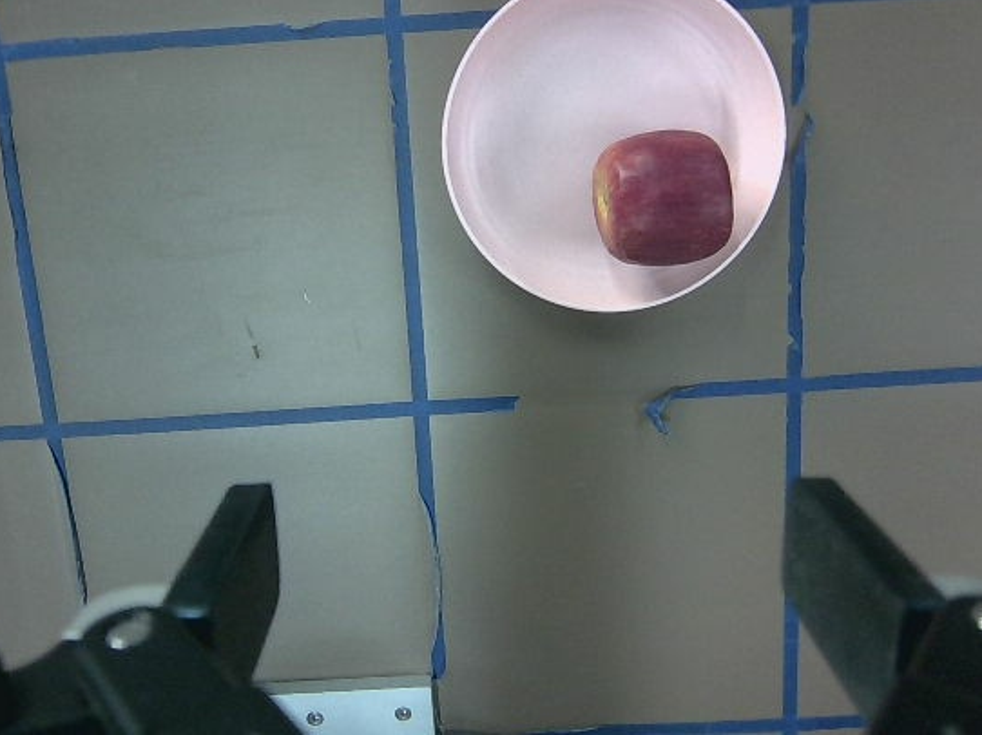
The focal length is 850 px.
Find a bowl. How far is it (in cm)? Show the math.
Position in the image: (611, 51)
Opposite edges: (442, 136), (785, 136)
Size in the image = 785 - 442 = 343 px
Actual size ~ 19.5 cm
Depth = focal length * actual size / size in the image = 850 * 19.5 / 343 = 48.3 cm
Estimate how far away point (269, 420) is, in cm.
54.3
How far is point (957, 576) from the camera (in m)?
0.563
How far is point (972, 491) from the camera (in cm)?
55.2
